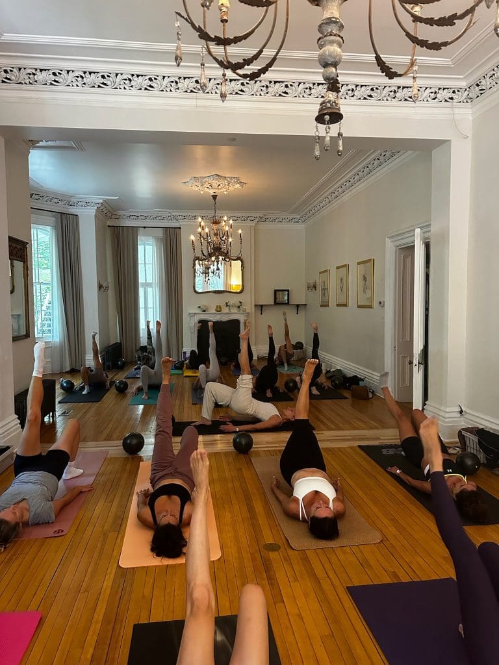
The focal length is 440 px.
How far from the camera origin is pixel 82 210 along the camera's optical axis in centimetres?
900

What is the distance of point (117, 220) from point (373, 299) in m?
6.48

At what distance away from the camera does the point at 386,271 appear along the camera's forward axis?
6.27 meters

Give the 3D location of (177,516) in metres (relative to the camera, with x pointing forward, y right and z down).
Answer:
(2.70, -0.45, 1.14)

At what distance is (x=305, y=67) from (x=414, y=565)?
13.3 feet

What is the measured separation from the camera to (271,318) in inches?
430

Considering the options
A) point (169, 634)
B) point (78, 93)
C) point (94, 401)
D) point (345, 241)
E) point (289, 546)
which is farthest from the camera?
point (345, 241)

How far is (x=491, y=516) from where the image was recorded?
3084mm

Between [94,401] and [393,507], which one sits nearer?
[393,507]

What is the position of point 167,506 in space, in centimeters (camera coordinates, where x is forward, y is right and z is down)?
(276, -52, 110)

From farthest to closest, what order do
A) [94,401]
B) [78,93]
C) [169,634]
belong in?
[94,401] → [78,93] → [169,634]

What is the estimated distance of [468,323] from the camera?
442 centimetres

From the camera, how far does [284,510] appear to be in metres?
3.13

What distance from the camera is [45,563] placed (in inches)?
103

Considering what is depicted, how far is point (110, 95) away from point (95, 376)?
4662 millimetres

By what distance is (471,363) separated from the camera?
439cm

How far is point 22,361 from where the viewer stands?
5.02 meters

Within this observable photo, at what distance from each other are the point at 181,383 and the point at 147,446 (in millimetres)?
3134

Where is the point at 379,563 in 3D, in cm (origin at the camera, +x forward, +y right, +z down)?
(259, 77, 137)

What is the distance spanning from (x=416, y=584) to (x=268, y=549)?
871 mm

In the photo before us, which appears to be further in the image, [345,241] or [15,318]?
[345,241]

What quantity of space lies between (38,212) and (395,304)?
6875 millimetres

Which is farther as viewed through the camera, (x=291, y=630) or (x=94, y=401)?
(x=94, y=401)
